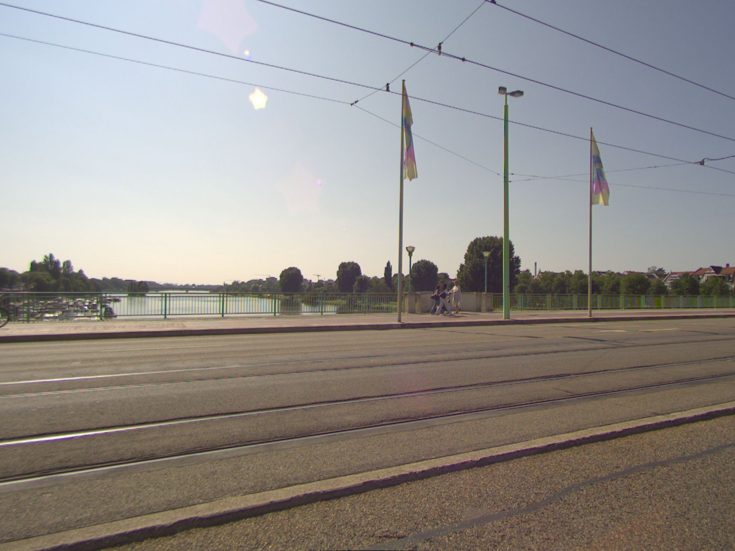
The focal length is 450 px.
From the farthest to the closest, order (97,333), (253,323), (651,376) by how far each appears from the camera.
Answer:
(253,323), (97,333), (651,376)

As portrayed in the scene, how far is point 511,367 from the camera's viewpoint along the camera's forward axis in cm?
763

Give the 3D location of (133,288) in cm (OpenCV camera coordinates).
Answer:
(-970, 53, 1887)

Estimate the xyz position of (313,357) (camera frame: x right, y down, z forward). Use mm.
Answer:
(-1032, 1490, 8573)

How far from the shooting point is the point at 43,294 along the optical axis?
1762cm

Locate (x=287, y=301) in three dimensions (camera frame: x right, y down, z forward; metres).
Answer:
(-3.87, 1.21, 21.89)

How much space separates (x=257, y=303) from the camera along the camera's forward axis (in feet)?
69.2

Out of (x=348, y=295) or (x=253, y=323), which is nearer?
(x=253, y=323)

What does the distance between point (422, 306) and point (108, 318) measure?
15006mm

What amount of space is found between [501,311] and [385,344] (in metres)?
13.1

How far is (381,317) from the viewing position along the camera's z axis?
61.5 ft

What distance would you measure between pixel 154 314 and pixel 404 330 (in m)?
10.7

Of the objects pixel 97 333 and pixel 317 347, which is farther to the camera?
pixel 97 333

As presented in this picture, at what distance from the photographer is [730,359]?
8640mm

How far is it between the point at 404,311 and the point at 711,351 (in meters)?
14.2

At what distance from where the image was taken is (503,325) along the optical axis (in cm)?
1740

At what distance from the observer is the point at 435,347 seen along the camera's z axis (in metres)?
10.0

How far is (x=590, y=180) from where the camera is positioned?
80.7 ft

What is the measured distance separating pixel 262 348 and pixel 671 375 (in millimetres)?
8097

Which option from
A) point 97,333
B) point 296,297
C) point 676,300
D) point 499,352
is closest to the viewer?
point 499,352

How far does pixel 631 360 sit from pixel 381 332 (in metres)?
7.48

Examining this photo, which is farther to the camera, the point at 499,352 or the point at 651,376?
the point at 499,352

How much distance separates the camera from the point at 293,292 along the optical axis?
2196 cm
